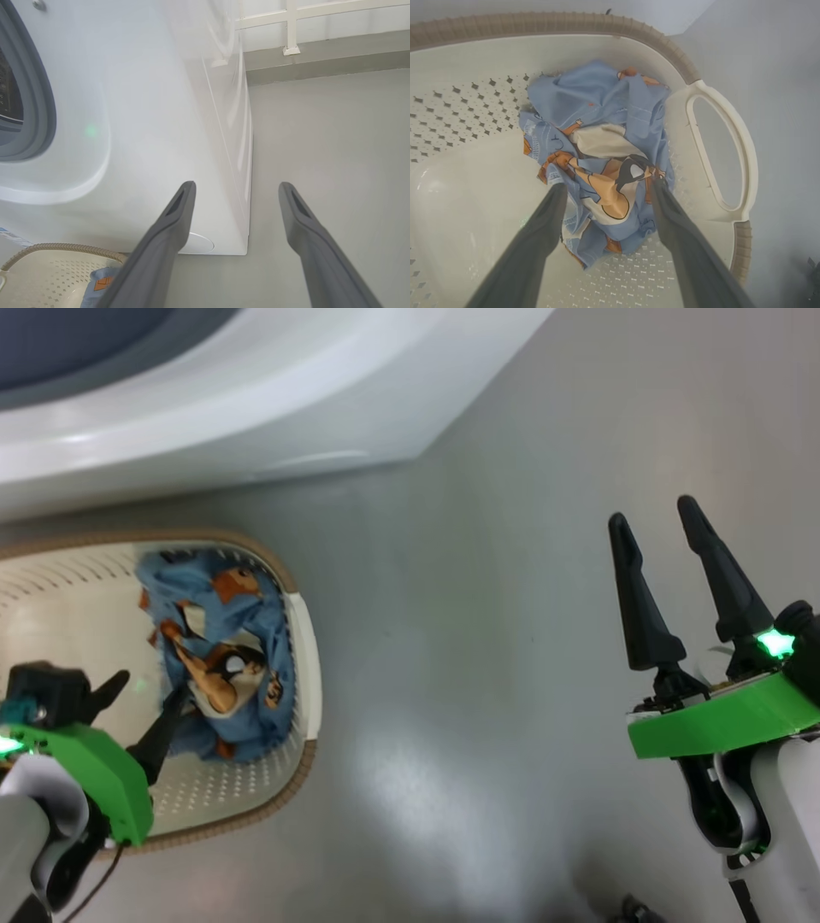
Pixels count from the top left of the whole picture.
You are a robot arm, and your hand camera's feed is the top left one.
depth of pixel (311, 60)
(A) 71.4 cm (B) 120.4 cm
A

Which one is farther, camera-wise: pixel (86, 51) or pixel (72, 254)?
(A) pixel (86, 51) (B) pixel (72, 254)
B

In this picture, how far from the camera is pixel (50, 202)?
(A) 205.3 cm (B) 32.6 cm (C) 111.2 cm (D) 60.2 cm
B

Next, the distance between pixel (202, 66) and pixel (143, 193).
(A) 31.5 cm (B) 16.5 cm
B

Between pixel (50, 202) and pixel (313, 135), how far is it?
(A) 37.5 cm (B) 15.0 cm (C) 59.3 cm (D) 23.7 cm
C

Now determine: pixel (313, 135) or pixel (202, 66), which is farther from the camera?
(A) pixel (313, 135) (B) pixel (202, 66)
A

